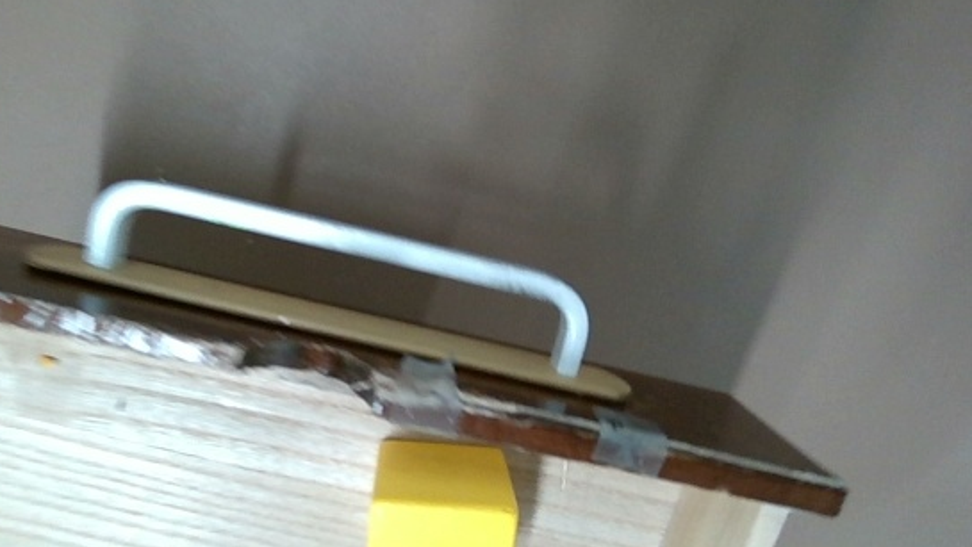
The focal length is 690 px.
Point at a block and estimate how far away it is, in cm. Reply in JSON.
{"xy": [444, 533], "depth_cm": 23.2}
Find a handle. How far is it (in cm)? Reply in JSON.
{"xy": [346, 250], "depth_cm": 22.4}
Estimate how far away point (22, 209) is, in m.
0.37
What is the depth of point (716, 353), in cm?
37.4
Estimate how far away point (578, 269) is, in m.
0.36
